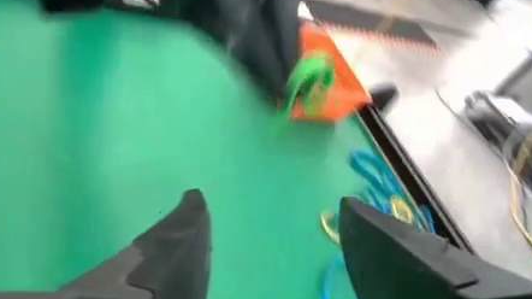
Q1. distance from fingertips to the orange basket near column 347, row 98?
A1. Roughly 39.7cm

